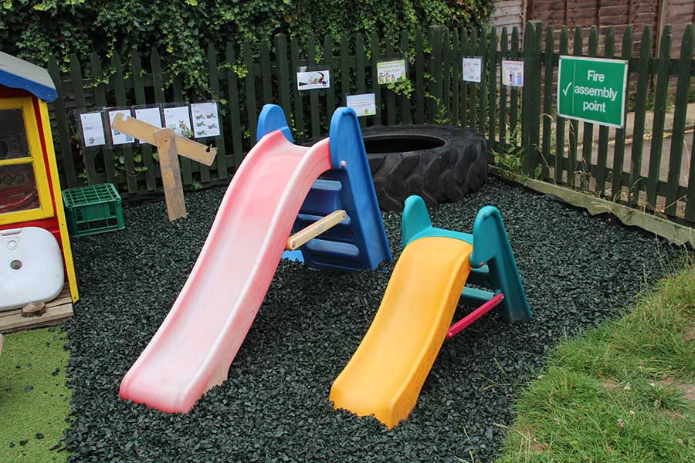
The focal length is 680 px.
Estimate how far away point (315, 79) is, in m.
7.359
